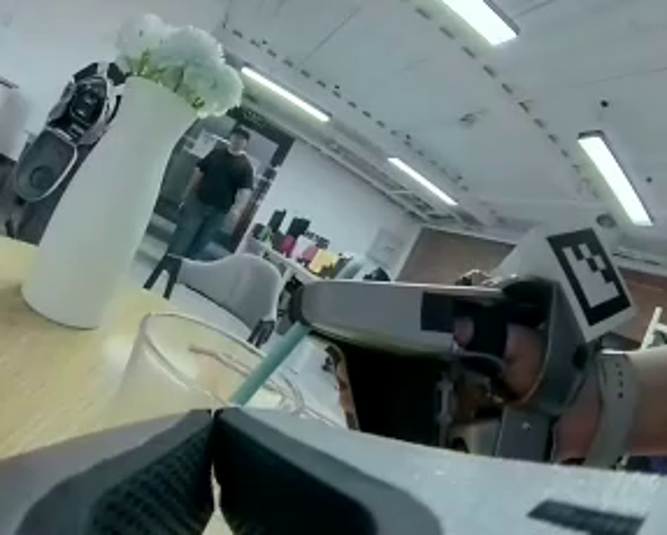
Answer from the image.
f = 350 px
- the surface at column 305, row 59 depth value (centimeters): 361.1
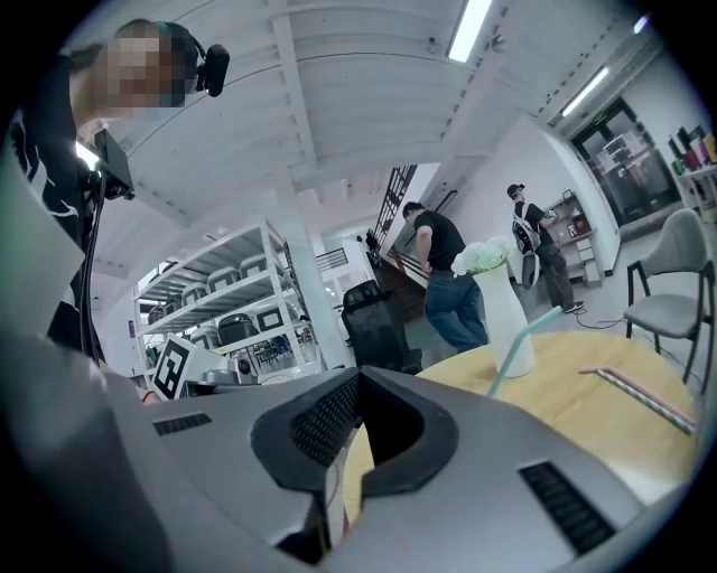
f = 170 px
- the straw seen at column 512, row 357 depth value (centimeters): 26.2
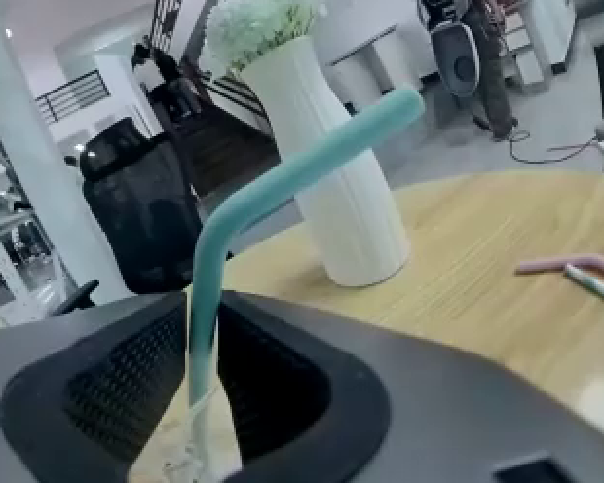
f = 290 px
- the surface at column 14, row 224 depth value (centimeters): 96.8
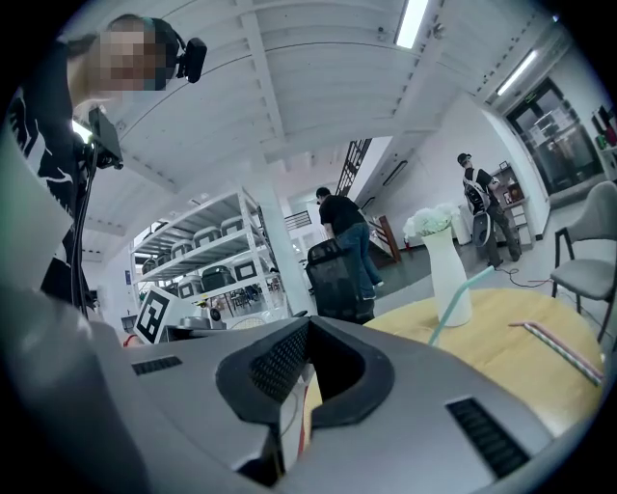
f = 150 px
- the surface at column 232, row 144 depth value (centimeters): 166.9
